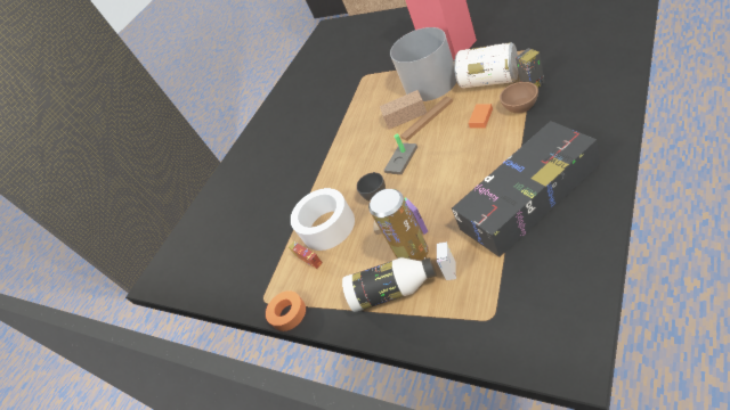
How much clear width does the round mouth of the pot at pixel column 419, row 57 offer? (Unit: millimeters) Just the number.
114
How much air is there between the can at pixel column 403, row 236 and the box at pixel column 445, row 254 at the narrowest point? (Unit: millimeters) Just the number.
33
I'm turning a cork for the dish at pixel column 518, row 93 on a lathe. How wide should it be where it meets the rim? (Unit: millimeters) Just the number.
62
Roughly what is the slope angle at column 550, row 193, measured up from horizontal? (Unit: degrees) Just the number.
90
